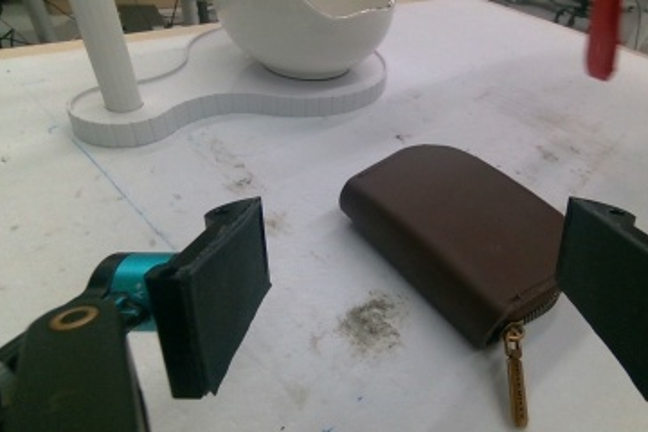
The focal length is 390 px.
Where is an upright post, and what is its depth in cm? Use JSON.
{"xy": [105, 49], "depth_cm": 21.7}
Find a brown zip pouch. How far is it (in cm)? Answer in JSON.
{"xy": [456, 243], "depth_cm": 17.5}
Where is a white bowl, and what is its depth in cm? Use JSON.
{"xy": [312, 35], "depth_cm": 26.2}
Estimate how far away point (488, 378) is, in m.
0.157
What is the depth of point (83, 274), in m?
0.164
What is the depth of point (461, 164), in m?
0.225
